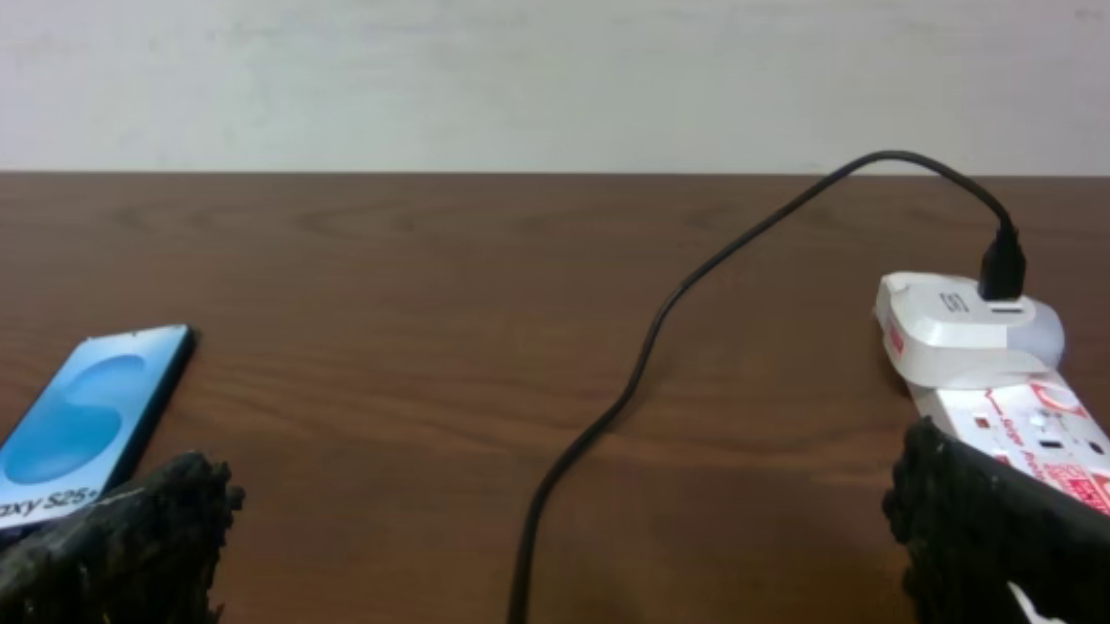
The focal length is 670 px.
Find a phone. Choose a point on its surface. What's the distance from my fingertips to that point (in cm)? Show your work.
Where the fingertips would meet: pixel (537, 505), depth ≈ 9.5 cm
Phone: pixel (71, 451), depth ≈ 33.9 cm
Forward = object depth - fingertip depth = 33.9 - 9.5 = 24.4 cm
Right of the fingertips ≈ -23.8 cm
Down from the fingertips ≈ 6.3 cm
Distance = sqrt(forward^2 + right^2 + down^2) = sqrt(24.4^2 + (-23.8)^2 + 6.3^2) = 34.7 cm
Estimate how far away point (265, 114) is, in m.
0.655
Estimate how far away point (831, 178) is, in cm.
56.1
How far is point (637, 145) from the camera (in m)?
0.607
